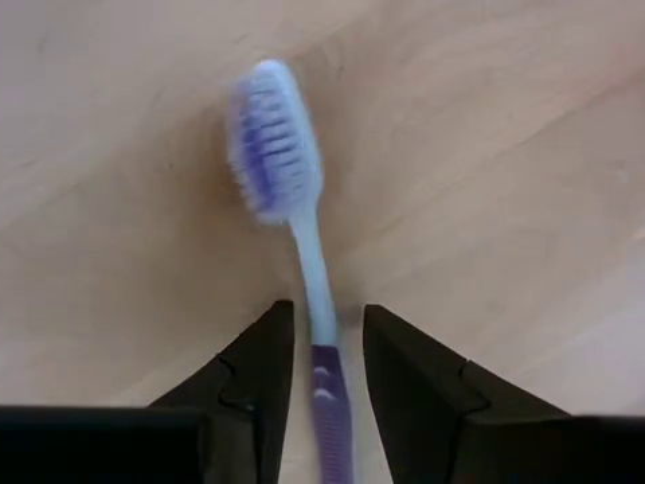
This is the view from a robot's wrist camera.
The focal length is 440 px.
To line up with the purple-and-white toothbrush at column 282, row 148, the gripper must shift left.
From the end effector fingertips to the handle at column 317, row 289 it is 0.5 in.
